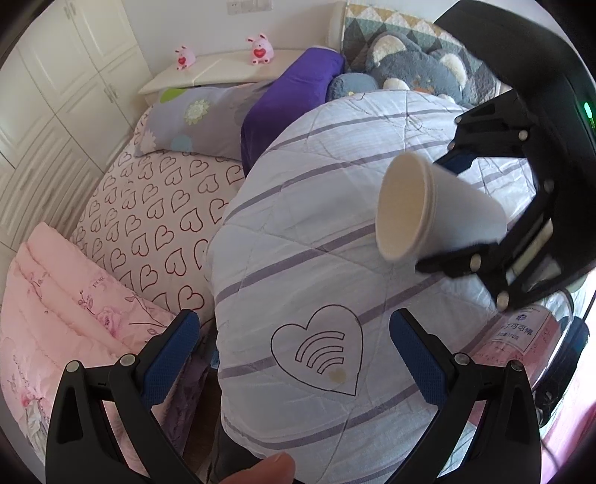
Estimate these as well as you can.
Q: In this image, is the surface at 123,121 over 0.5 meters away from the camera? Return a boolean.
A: true
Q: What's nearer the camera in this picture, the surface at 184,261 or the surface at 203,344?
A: the surface at 203,344
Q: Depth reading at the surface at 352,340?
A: 0.146 meters
